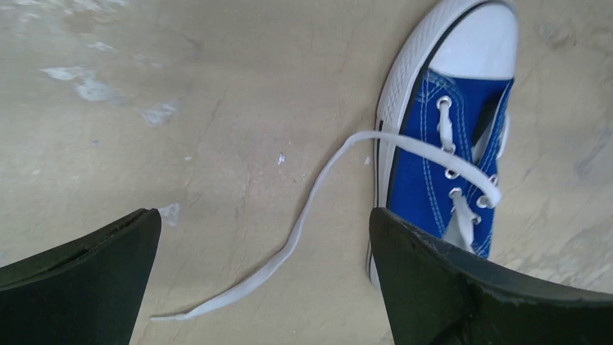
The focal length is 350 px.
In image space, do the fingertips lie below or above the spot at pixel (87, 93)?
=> below
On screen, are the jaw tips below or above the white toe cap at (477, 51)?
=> below
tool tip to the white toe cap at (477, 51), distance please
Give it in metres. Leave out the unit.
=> 0.174
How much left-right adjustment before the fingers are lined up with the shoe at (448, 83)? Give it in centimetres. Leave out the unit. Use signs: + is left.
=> -11.5
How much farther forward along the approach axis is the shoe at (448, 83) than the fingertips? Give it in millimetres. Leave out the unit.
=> 104
